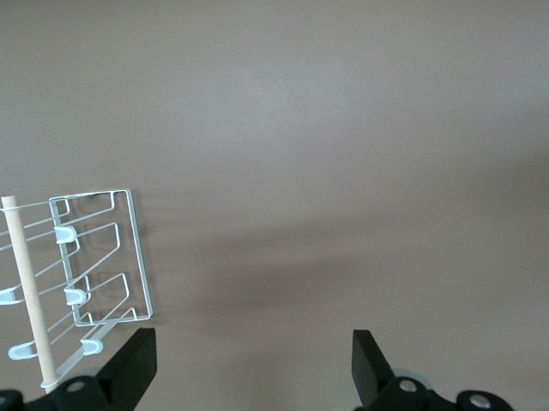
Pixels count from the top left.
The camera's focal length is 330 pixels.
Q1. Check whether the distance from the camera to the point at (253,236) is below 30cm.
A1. no

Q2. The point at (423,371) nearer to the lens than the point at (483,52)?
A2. no

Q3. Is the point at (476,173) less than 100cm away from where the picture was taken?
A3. yes

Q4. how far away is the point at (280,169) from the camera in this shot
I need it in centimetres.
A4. about 53.9cm

